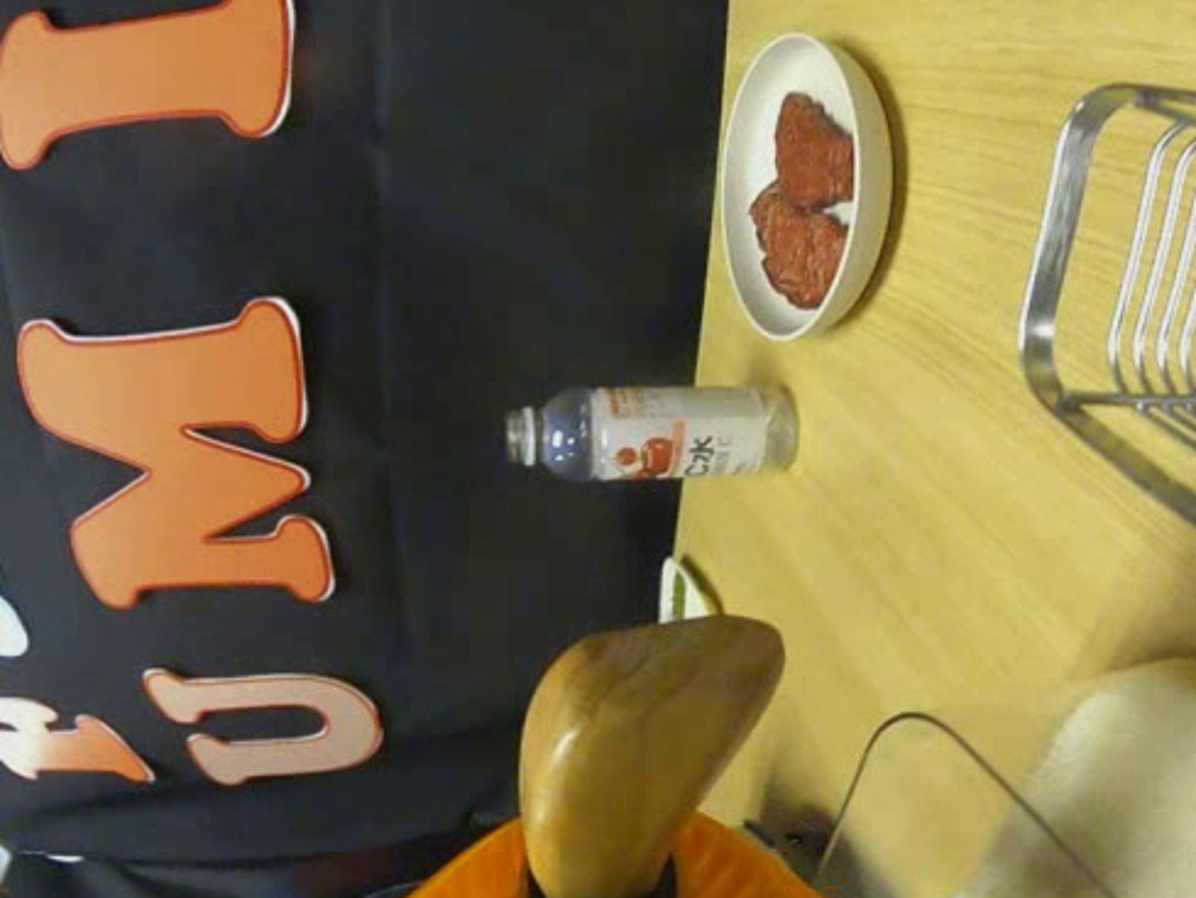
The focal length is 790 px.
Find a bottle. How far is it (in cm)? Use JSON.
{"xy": [602, 431], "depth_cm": 48.9}
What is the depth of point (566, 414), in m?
0.49
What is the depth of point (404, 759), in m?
1.10
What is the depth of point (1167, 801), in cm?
15.6
